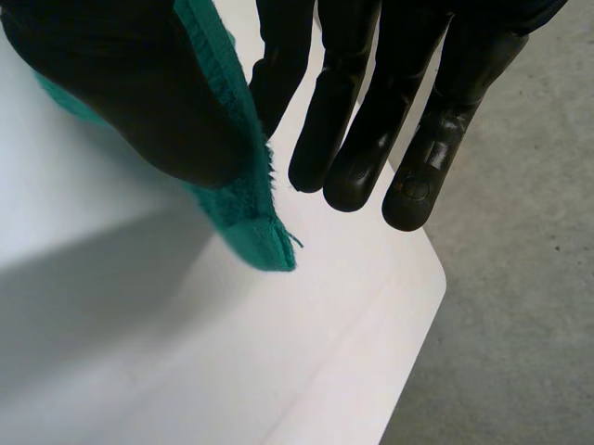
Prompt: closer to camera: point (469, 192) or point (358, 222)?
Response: Point (358, 222)

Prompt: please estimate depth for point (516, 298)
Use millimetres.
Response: 731 millimetres

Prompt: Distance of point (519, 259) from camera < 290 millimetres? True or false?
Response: False

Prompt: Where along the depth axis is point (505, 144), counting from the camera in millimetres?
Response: 655 millimetres

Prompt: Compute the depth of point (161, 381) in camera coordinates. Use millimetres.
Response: 282 millimetres

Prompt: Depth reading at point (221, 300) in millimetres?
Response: 343 millimetres

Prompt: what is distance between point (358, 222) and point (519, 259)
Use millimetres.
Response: 364 millimetres

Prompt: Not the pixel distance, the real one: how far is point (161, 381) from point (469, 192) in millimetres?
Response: 648 millimetres

